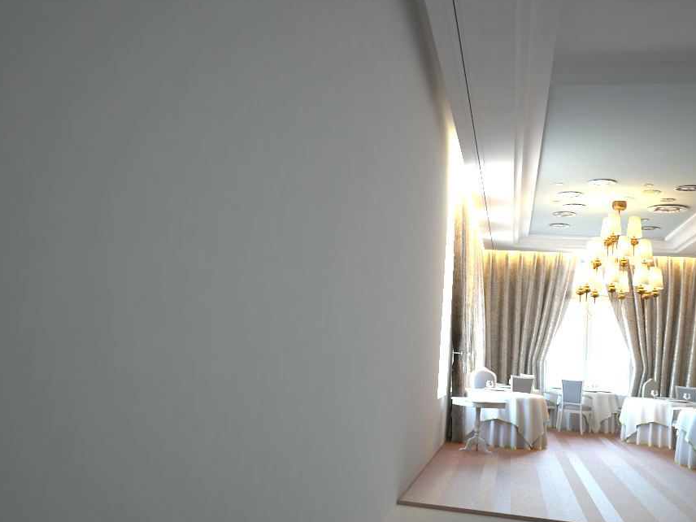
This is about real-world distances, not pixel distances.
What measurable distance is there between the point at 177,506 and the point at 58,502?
65 cm

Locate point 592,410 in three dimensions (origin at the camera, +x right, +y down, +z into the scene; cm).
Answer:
(520, 318, 1547)

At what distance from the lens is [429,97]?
25.7 ft

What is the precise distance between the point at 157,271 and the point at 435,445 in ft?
28.6

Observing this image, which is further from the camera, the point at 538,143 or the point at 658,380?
the point at 658,380

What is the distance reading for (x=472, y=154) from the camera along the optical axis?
9.67 metres

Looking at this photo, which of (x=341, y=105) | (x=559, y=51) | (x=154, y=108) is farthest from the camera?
(x=559, y=51)

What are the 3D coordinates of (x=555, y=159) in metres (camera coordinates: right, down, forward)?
(3.01, -1.47, 10.58)

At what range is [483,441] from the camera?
10.7 metres

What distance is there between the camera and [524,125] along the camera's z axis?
27.9 feet

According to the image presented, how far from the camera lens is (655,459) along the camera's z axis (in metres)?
11.4

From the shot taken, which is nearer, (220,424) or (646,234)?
(220,424)

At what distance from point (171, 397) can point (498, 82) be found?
576 cm

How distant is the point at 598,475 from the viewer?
933 centimetres

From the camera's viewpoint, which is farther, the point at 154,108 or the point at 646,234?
the point at 646,234

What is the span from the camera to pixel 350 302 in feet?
14.6

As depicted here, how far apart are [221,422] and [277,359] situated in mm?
617

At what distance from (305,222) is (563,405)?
12.9 m

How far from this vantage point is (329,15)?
12.1 ft

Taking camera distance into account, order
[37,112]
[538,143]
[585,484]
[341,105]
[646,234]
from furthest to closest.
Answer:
[646,234]
[538,143]
[585,484]
[341,105]
[37,112]

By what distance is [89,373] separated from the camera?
1.71 meters

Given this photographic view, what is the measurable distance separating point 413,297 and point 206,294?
504cm

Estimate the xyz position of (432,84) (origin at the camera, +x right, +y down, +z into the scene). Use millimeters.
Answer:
(942, -1954, 8057)
